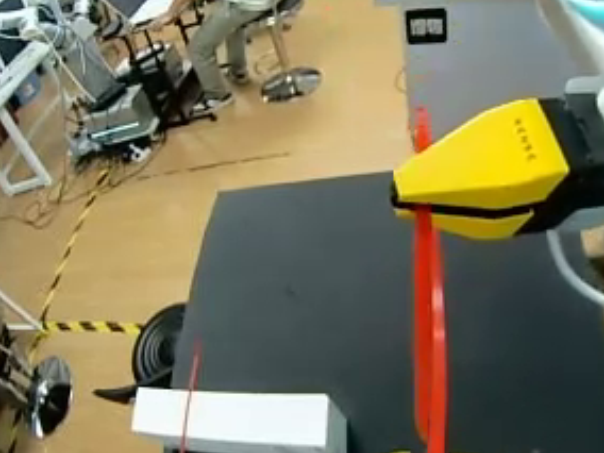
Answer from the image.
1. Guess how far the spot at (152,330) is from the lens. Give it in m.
1.26 m.
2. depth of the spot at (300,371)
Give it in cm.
65 cm.
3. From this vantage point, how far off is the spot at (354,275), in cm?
73 cm.
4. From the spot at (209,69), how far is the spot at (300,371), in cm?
216 cm.
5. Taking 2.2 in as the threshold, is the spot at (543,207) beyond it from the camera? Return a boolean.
True
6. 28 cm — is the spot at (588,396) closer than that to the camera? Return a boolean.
False
